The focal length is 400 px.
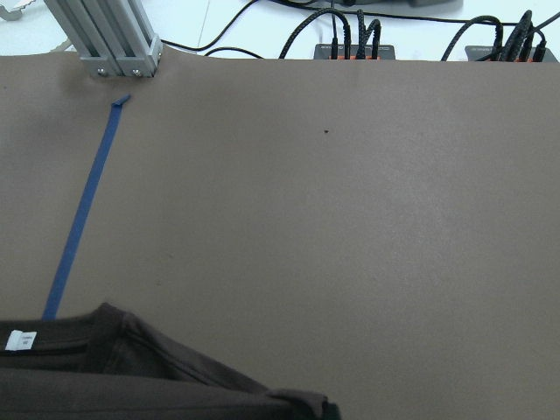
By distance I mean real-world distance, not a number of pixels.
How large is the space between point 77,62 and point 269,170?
0.224 metres

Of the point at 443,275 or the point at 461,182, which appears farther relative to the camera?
the point at 461,182

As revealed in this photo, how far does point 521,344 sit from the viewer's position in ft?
0.831

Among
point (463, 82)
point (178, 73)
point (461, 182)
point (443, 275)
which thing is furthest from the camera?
point (178, 73)

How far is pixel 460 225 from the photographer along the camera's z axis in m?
0.290

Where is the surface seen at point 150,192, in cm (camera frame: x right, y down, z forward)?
(-10.3, -1.2, 31.9)

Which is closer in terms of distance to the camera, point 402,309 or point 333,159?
point 402,309

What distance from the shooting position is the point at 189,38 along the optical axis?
0.535 metres

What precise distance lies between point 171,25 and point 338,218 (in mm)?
407

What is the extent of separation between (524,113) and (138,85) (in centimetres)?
33.0

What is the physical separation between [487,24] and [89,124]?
0.421 m

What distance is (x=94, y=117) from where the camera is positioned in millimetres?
356

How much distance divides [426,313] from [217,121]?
0.222 metres

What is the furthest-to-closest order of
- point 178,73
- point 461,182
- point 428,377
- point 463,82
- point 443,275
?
point 178,73, point 463,82, point 461,182, point 443,275, point 428,377

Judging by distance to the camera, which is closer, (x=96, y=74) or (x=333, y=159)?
(x=333, y=159)

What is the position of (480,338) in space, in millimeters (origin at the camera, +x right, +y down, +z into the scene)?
(127, 82, 257)

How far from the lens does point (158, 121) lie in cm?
34.9

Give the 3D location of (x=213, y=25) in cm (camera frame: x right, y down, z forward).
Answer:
(-9.0, -24.5, 54.2)

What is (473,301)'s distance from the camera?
0.874 ft

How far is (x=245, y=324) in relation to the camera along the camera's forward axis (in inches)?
10.65

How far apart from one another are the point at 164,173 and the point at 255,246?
9.9 cm

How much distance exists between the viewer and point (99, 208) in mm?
317

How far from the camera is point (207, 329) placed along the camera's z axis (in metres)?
0.271
